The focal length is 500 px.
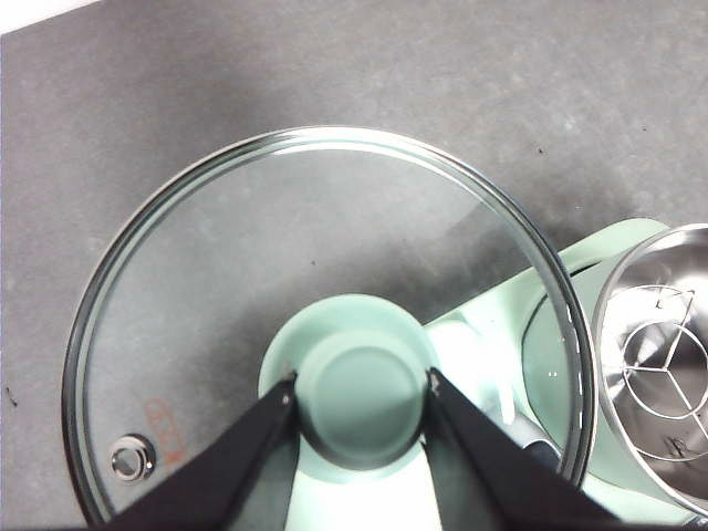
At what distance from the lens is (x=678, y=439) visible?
12.28 inches

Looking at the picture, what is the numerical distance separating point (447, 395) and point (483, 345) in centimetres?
21.6

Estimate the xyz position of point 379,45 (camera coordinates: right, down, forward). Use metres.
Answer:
(0.016, -0.198, 0.453)

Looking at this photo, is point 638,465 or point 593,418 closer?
point 593,418

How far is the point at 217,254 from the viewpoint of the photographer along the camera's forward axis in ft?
1.284

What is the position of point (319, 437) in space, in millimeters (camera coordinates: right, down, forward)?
(-9, 36, 105)

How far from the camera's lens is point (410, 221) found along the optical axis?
1.367 ft

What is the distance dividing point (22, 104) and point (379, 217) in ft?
0.992

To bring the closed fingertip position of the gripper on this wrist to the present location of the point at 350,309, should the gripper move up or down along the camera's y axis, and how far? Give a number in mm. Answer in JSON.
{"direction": "up", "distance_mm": 19}

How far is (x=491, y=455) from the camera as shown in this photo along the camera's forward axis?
0.082m

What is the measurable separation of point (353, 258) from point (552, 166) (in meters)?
0.195

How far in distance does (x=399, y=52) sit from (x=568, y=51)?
0.521 feet

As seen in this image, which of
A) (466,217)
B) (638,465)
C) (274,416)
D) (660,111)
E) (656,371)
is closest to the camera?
(274,416)

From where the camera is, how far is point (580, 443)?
15.3 cm

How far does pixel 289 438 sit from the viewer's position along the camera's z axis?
104 mm

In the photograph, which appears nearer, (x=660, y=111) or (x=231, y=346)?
(x=231, y=346)

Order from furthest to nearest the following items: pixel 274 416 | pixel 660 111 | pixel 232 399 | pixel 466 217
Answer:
pixel 660 111 → pixel 466 217 → pixel 232 399 → pixel 274 416

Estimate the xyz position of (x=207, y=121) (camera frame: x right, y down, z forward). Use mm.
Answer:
(-129, -121, 419)

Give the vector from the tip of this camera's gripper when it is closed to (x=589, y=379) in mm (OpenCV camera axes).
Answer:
(69, 5, 32)

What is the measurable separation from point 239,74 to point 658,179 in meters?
0.379

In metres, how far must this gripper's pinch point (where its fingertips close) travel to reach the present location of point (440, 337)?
0.191

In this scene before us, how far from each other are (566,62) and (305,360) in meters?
0.459

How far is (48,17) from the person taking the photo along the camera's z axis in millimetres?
426

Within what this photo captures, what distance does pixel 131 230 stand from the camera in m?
0.147

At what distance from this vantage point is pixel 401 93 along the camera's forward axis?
443 millimetres

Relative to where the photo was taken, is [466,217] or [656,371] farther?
[466,217]

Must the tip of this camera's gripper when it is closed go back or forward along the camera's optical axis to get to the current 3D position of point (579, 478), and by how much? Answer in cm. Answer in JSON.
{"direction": "forward", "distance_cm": 2.8}
